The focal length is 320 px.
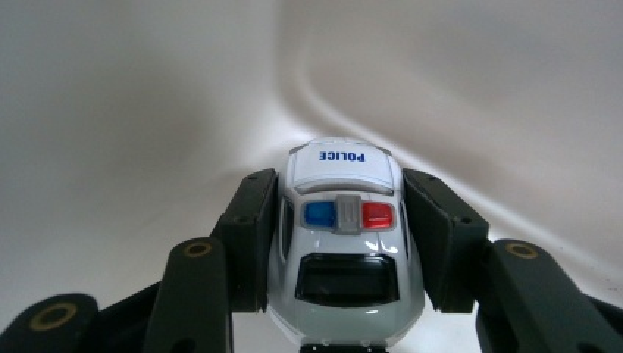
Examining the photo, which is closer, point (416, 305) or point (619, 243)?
point (416, 305)

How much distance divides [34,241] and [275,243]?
119 mm

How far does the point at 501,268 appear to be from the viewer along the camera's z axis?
61mm

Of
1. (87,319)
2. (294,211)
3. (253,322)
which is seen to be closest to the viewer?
(87,319)

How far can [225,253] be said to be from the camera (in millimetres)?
64

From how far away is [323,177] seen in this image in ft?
0.251

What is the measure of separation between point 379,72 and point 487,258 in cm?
7.9

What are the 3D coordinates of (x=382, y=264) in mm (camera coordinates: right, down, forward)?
(15, 18, 66)

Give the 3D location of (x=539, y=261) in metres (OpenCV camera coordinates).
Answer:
(0.045, 0.017, 0.062)

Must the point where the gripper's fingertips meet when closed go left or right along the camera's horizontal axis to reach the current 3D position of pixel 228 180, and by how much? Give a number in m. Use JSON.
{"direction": "left", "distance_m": 0.041}

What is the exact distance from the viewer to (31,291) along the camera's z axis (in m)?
0.131

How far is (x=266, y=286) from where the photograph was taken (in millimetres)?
74

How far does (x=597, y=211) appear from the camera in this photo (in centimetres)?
11.7

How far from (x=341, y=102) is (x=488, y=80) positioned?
5.5 cm

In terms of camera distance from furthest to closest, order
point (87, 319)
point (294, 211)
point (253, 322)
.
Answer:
point (253, 322), point (294, 211), point (87, 319)

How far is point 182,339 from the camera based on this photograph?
4.7cm

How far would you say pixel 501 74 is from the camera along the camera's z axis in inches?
4.66

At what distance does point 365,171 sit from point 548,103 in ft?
0.288

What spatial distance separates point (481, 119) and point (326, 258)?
3.54 inches

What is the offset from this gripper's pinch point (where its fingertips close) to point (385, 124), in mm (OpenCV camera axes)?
(20, -26, 10)

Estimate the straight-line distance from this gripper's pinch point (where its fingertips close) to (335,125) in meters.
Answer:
0.028

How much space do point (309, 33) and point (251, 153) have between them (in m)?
0.051

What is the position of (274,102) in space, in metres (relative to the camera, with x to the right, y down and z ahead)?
(-0.014, -0.029, 0.126)

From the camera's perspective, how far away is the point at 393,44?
12.0 cm

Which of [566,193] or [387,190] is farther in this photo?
[566,193]

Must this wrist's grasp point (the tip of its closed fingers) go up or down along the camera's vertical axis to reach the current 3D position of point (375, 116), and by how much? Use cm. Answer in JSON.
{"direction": "up", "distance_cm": 2.9}
